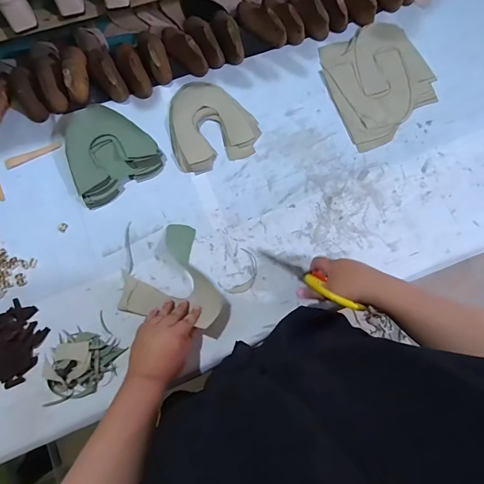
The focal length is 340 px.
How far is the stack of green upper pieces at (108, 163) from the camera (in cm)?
67.8
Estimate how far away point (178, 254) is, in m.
0.589
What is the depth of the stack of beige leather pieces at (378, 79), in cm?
72.8
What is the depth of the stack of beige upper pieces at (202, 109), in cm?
69.8
